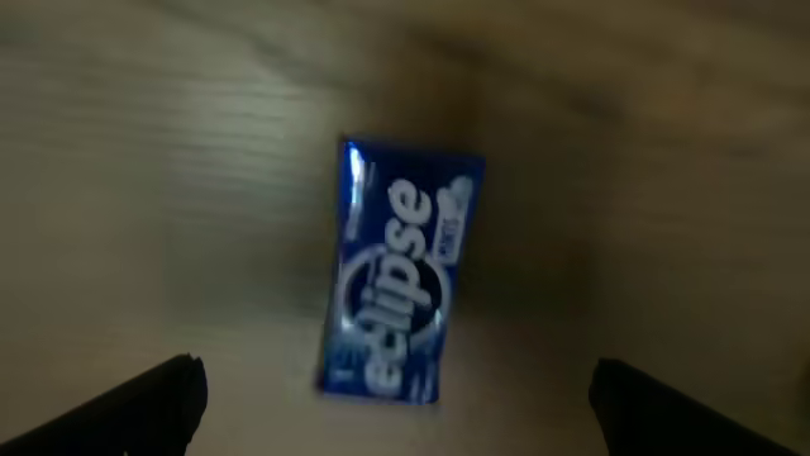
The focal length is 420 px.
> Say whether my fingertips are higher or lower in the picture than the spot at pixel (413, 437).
higher
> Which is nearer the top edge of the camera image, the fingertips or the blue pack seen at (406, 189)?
the blue pack seen at (406, 189)
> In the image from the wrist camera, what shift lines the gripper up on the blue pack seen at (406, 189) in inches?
0.0 to the right, 1.4 up
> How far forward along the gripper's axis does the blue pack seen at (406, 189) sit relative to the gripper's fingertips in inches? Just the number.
0.8
